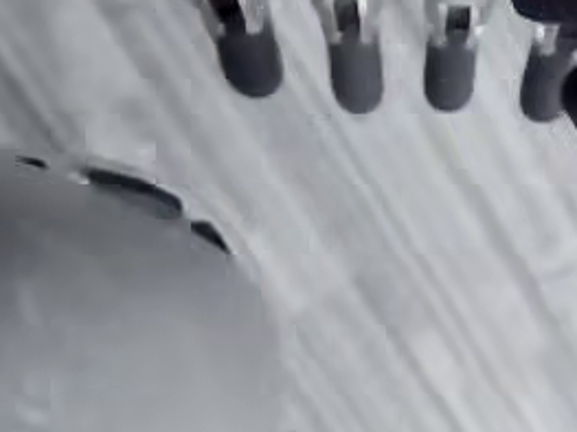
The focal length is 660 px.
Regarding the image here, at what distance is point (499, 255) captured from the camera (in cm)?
70.8

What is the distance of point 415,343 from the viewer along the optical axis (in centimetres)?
69.3

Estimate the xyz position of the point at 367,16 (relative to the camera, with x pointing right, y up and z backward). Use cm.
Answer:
(2.1, 5.1, -17.0)

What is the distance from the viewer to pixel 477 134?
704 millimetres

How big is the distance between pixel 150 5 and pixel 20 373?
534 millimetres

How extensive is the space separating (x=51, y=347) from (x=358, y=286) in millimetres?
546

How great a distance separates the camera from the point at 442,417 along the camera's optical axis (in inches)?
27.47

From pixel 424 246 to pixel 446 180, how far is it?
0.247 ft

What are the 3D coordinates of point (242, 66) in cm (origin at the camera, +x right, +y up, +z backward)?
(-1.1, 4.0, -18.5)

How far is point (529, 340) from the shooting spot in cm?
71.4

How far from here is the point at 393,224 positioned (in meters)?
0.688

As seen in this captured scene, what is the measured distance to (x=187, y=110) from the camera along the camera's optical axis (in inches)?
25.10

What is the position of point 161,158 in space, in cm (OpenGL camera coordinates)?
(-11.0, 5.1, -63.4)

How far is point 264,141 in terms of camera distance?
2.162ft

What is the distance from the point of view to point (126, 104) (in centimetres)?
62.3
